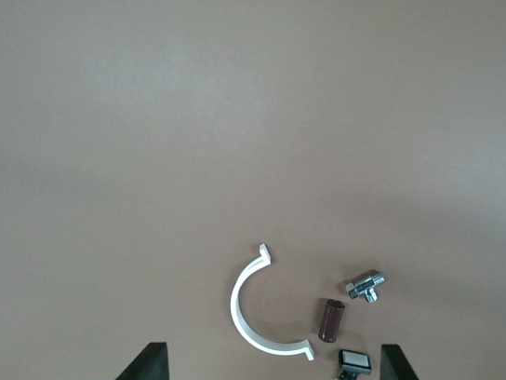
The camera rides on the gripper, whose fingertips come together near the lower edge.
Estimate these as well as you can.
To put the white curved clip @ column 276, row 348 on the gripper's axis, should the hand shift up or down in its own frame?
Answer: down
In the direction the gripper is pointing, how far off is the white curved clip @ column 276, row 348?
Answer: 39.5 cm
